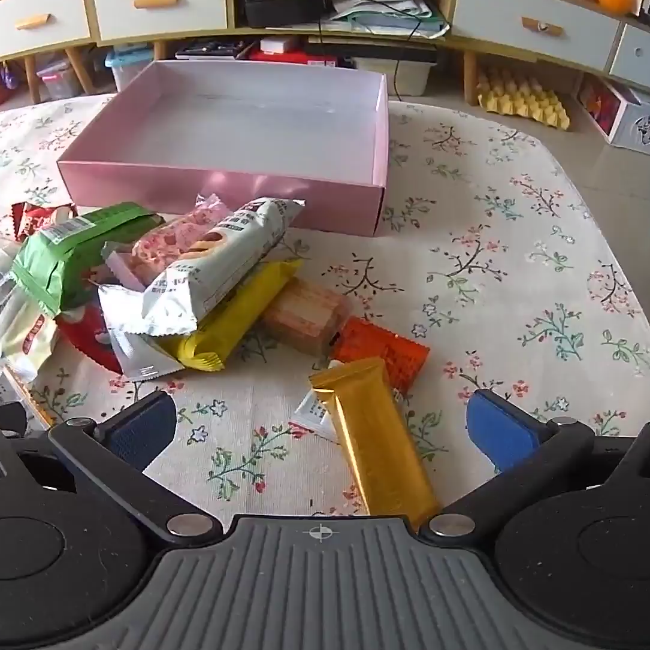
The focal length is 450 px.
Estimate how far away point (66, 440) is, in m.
0.075
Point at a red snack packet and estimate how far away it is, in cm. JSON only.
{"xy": [363, 339], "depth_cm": 25.1}
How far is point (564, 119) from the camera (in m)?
1.083
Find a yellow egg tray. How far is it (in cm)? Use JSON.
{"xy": [506, 93], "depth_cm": 112.7}
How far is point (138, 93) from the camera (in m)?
0.395
